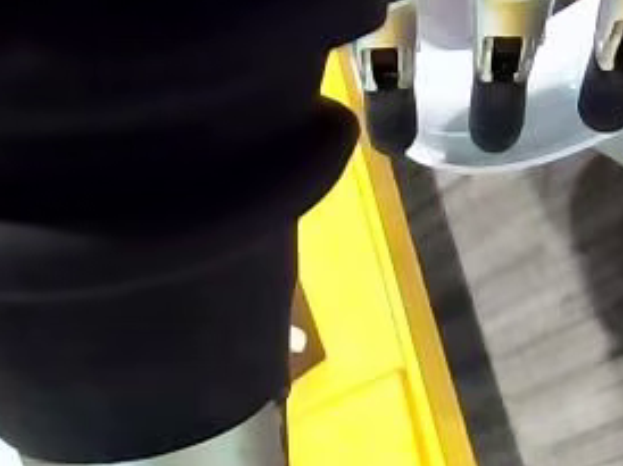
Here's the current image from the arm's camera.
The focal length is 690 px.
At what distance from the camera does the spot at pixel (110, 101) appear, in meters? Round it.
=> 0.05 m
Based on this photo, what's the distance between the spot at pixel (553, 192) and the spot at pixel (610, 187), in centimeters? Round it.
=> 6 cm
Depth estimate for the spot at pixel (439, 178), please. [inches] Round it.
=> 30 in
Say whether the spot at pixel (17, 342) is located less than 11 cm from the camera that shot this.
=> yes
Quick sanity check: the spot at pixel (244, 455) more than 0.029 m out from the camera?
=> yes
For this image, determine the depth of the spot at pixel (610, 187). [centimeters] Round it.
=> 63 cm
